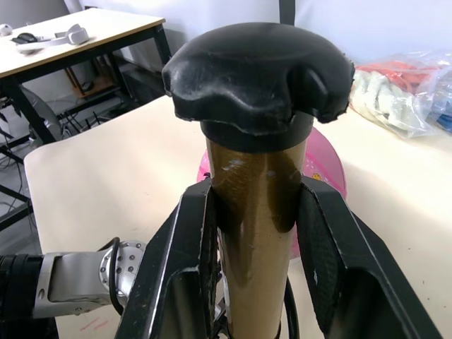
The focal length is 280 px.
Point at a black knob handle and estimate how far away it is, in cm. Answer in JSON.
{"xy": [248, 77], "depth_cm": 5.8}
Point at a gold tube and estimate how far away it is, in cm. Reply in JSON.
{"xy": [256, 186], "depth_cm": 7.4}
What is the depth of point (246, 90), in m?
0.06
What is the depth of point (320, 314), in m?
0.07
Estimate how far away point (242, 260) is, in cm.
9.4
